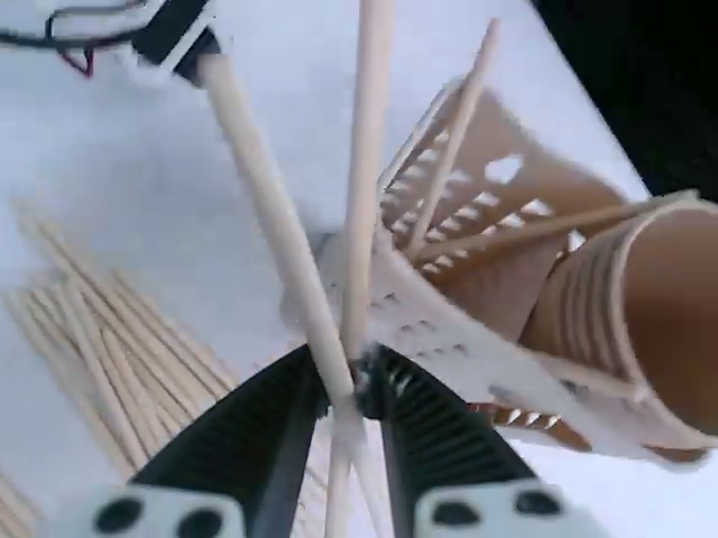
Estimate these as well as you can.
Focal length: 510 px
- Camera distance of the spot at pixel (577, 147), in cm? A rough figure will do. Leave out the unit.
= 40
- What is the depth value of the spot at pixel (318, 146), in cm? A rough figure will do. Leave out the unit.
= 32
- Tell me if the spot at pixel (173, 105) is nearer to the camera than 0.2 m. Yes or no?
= no
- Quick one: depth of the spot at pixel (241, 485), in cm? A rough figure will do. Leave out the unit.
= 8
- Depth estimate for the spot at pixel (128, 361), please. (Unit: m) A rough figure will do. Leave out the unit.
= 0.26
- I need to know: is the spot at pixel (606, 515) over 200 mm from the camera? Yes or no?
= yes
